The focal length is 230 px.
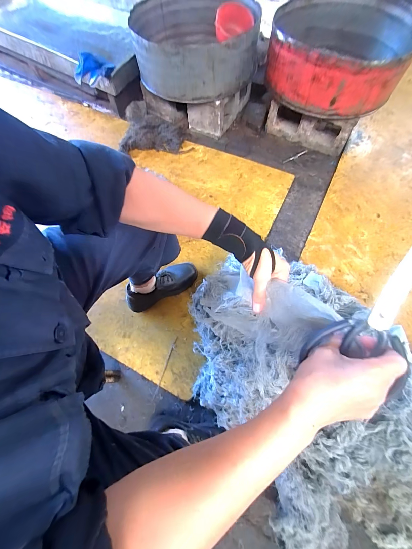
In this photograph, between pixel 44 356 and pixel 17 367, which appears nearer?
pixel 17 367

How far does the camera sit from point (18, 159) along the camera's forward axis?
8.00 inches

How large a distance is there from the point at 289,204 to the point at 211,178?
37.8cm

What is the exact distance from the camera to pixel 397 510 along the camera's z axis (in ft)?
1.913

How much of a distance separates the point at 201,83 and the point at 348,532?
150.8cm

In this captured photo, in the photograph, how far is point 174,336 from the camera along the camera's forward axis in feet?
2.620

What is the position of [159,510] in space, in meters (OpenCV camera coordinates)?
(-0.040, 0.203, 0.210)

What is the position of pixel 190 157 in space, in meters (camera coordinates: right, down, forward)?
(-0.076, -0.574, 1.119)

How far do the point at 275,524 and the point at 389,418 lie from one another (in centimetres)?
36.6

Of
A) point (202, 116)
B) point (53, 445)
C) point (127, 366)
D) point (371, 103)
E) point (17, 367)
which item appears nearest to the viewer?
point (53, 445)

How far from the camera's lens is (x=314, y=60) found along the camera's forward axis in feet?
2.516

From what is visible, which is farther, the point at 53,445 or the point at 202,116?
the point at 202,116

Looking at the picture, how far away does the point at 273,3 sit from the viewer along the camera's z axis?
1593mm

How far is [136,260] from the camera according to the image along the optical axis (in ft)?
1.535

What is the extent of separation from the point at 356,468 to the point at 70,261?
76.2 cm

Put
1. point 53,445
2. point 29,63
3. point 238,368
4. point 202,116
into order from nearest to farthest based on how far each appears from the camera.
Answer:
point 53,445 < point 238,368 < point 202,116 < point 29,63

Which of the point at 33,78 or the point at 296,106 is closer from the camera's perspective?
the point at 296,106

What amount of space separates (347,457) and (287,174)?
0.996m

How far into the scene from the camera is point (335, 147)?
3.336 ft

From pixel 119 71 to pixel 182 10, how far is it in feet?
1.424

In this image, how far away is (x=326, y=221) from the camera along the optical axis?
929mm

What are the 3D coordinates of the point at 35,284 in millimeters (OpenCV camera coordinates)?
(-195, 10, 270)

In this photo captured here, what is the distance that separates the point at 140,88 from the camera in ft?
3.795
